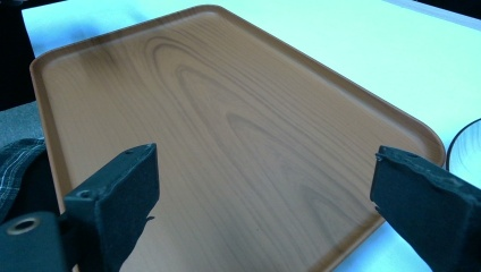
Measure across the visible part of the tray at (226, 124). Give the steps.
Real span ~ 33.1 cm
Opposite edges: (47, 138), (437, 138)
Span in pixels = 437 - 47 = 390 px
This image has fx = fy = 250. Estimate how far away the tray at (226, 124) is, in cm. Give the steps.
Distance = focal length * real span / span in pixels = 250 * 33.1 / 390 = 21.2 cm
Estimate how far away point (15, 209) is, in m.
0.26
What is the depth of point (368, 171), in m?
0.19
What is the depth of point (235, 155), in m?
0.21
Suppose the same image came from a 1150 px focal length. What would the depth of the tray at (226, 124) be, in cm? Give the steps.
Distance = focal length * real span / span in pixels = 1150 * 33.1 / 390 = 97.6 cm
